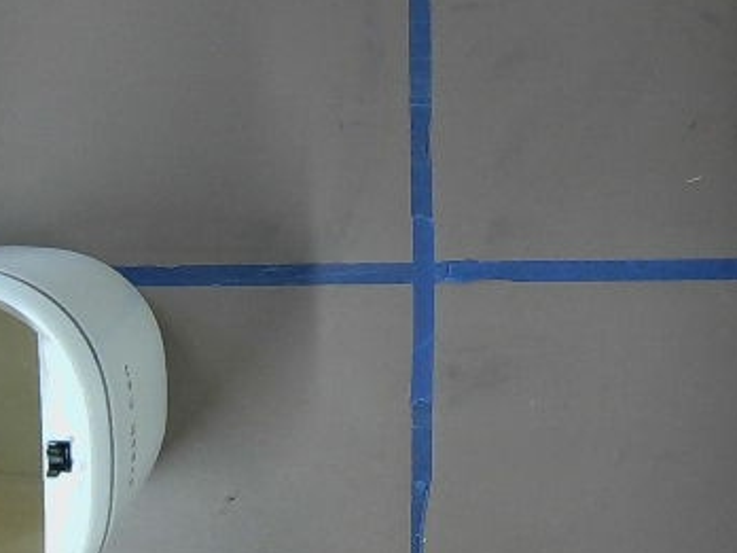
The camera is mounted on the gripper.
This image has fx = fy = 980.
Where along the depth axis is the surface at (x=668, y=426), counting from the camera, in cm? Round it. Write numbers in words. Forty-six centimetres
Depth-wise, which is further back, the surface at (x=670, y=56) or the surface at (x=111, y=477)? The surface at (x=670, y=56)
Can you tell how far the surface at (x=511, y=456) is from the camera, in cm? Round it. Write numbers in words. Forty-seven centimetres
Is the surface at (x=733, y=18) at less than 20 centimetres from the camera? No
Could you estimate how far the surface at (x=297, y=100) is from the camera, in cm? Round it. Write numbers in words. Forty-five centimetres
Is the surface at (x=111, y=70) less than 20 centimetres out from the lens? No
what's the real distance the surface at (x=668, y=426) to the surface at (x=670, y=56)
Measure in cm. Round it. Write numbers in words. Seventeen centimetres
